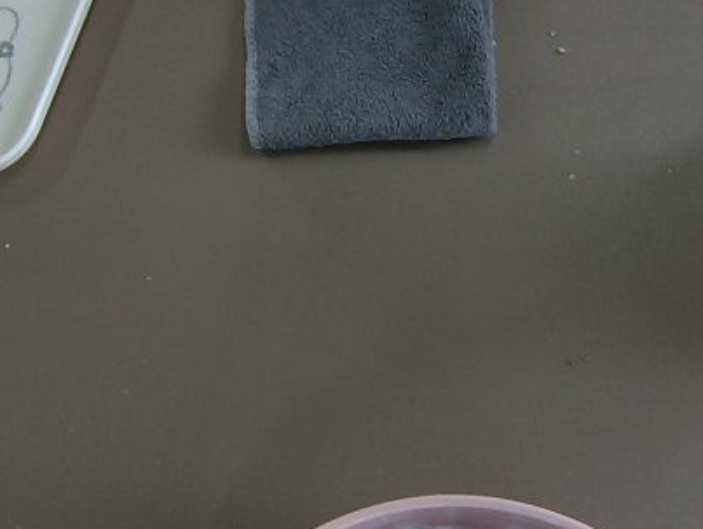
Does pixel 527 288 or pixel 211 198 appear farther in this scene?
pixel 211 198

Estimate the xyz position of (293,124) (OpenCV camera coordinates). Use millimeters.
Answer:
(-28, -68, 390)

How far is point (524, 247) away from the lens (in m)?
0.374

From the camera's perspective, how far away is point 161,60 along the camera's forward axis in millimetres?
423

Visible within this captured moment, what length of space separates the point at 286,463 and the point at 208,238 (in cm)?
11.3

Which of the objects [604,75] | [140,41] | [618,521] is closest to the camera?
[618,521]

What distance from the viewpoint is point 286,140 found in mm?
392

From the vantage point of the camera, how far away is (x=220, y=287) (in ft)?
1.276

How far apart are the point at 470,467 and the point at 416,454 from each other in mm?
24

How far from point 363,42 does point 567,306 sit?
0.538 feet

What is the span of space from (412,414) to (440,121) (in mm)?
138

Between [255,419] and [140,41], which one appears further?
[140,41]

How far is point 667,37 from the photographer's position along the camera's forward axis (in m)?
0.391

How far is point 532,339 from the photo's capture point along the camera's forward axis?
0.364 m

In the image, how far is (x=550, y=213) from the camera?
0.377 metres

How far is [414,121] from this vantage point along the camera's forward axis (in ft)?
1.261

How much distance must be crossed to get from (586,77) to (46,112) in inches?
10.86

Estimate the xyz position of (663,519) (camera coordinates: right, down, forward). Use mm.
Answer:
(132, 108, 338)

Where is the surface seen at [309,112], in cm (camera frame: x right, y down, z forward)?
(-2.0, -7.3, 38.9)

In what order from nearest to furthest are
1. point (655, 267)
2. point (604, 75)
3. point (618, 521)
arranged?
point (618, 521), point (655, 267), point (604, 75)

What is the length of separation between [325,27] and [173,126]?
0.301 ft

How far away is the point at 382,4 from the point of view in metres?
0.404

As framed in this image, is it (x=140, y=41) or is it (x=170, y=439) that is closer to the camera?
(x=170, y=439)
